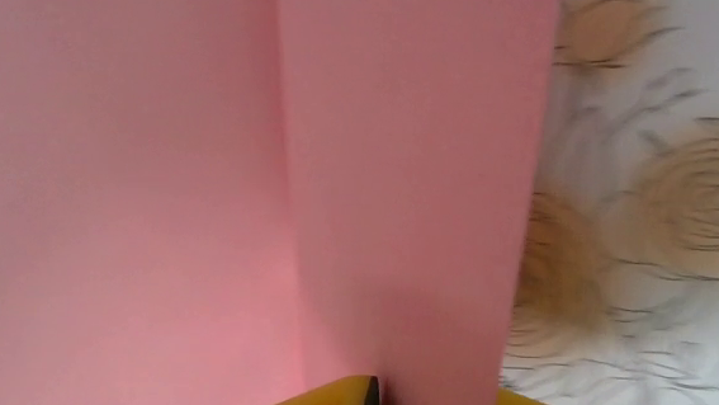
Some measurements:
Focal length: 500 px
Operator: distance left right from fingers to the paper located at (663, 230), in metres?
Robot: Around 0.048m right.
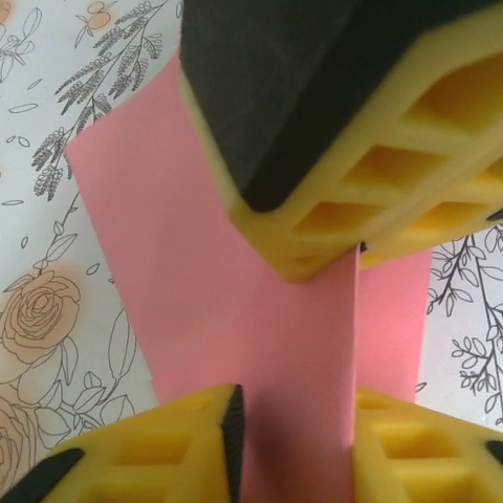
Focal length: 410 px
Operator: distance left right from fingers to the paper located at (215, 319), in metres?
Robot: Around 0.018m left.
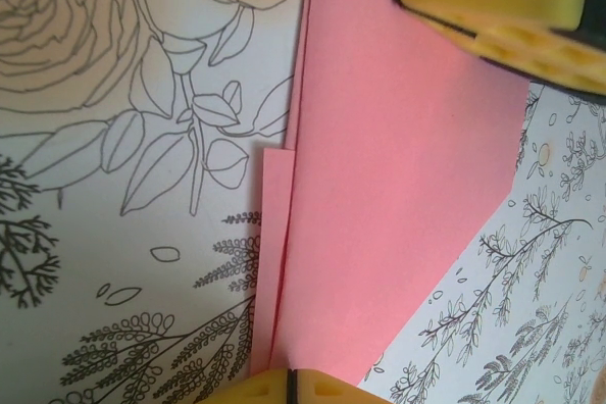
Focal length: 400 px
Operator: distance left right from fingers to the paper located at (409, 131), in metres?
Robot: Around 0.031m right.
